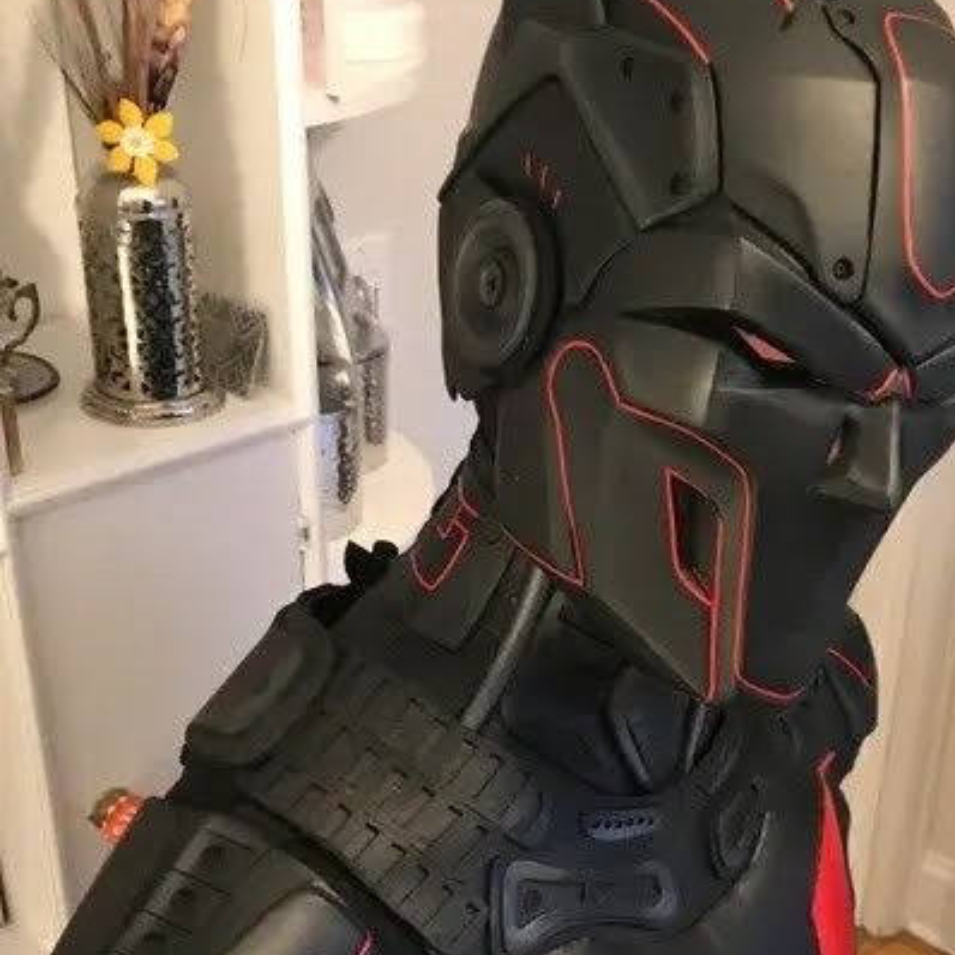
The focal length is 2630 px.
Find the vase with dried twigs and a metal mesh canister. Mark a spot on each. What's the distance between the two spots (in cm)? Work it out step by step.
Vase with dried twigs: at (137, 176), depth ≈ 181.4 cm
Metal mesh canister: at (142, 303), depth ≈ 183.7 cm
Gap in the image plane ≈ 8.4 cm
Depth gap = 183.7 - 181.4 = 2.3 cm
Distance = √(gap in the image plane² + depth gap²) = √(8.4² + 2.3²) = 8.7 cm
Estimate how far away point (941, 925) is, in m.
3.32
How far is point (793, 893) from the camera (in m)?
1.61
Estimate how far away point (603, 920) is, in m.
1.48
